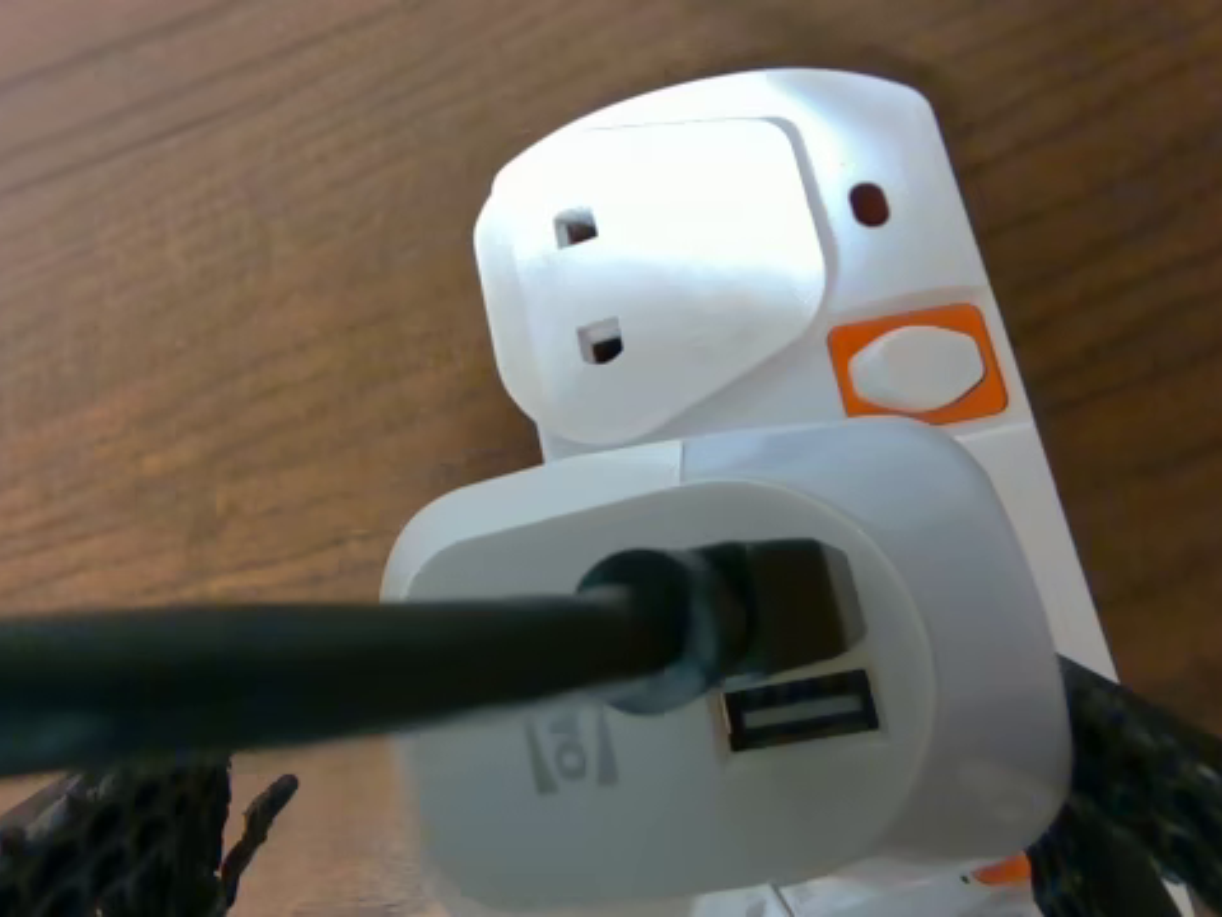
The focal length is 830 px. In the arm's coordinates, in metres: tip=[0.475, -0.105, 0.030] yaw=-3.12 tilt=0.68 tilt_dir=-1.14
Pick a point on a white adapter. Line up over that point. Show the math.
White adapter: at (711, 676)
Where the gripper would land: (573, 758)
Offset right in the picture ~ 0.023 m
Offset up in the picture ~ 0.014 m
Picture right, in the arm's axes = (cos(yaw), sin(yaw)) = (cos(-3.12), sin(-3.12)) = (-1.000, -0.022)
Picture up, in the arm's axes = (-sin(yaw), cos(yaw)) = (0.022, -1.000)
Move = offset right * picture right + offset up * picture up = 0.023 * (-1.000, -0.022) + 0.014 * (0.022, -1.000) = (-0.023, -0.015) m
Target = tip + move = (0.475, -0.105) + (-0.023, -0.015) = (0.452, -0.120) m
Distance to move = sqrt((-0.023)**2 + (-0.015)**2) = 0.027 m
Already lined up (within 0.02 m)? 0.027 >= 0.02, so no
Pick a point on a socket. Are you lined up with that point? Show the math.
Socket: at (658, 230)
Where the gripper would land: (573, 758)
Offset right in the picture ~ 0.008 m
Offset up in the picture ~ 0.069 m
Picture right, in the arm's axes = (cos(yaw), sin(yaw)) = (cos(-3.12), sin(-3.12)) = (-1.000, -0.022)
Picture up, in the arm's axes = (-sin(yaw), cos(yaw)) = (0.022, -1.000)
Move = offset right * picture right + offset up * picture up = 0.008 * (-1.000, -0.022) + 0.069 * (0.022, -1.000) = (-0.006, -0.069) m
Target = tip + move = (0.475, -0.105) + (-0.006, -0.069) = (0.469, -0.174) m
Distance to move = sqrt((-0.006)**2 + (-0.069)**2) = 0.069 m
Lined up (within 0.02 m)? 0.069 >= 0.02, so no
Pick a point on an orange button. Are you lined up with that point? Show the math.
Orange button: at (917, 370)
Where the gripper would land: (573, 758)
Offset right in the picture ~ 0.041 m
Offset up in the picture ~ 0.048 m
Picture right, in the arm's axes = (cos(yaw), sin(yaw)) = (cos(-3.12), sin(-3.12)) = (-1.000, -0.022)
Picture up, in the arm's axes = (-sin(yaw), cos(yaw)) = (0.022, -1.000)
Move = offset right * picture right + offset up * picture up = 0.041 * (-1.000, -0.022) + 0.048 * (0.022, -1.000) = (-0.040, -0.049) m
Target = tip + move = (0.475, -0.105) + (-0.040, -0.049) = (0.435, -0.154) m
Distance to move = sqrt((-0.040)**2 + (-0.049)**2) = 0.063 m
Lined up (within 0.02 m)? 0.063 >= 0.02, so no
